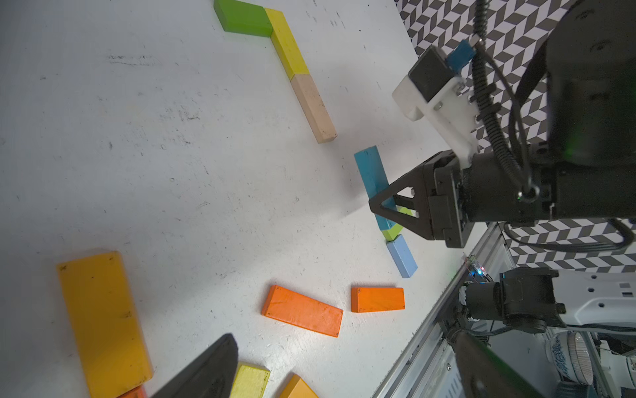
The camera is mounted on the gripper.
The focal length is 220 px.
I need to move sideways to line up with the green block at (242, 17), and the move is 0.114 metres left.
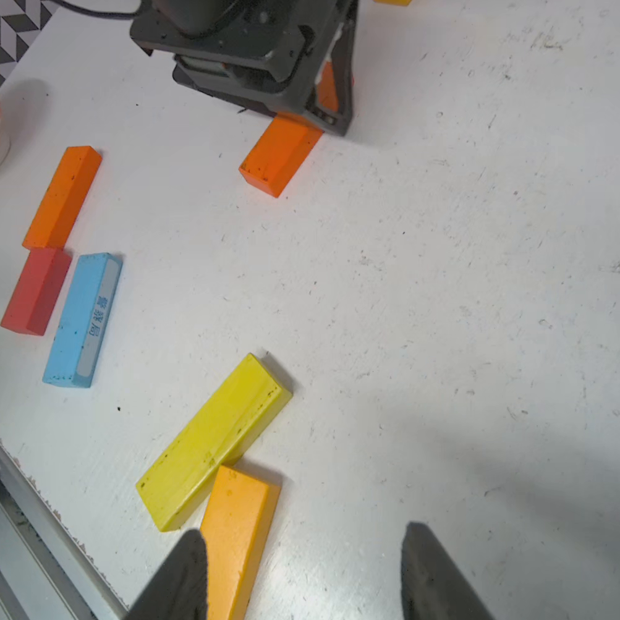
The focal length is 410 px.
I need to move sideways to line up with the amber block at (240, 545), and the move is 0.019 metres left.
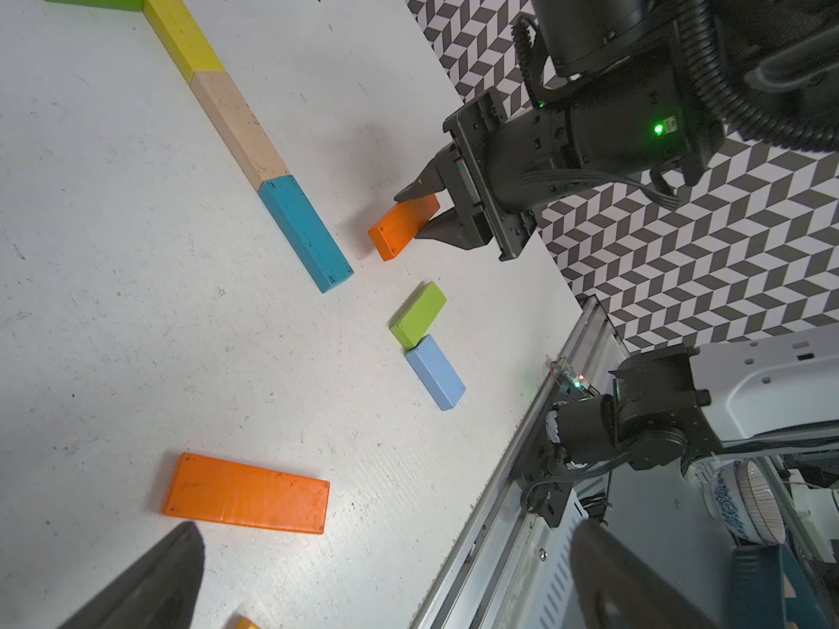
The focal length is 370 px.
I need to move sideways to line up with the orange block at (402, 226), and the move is 0.030 metres right.
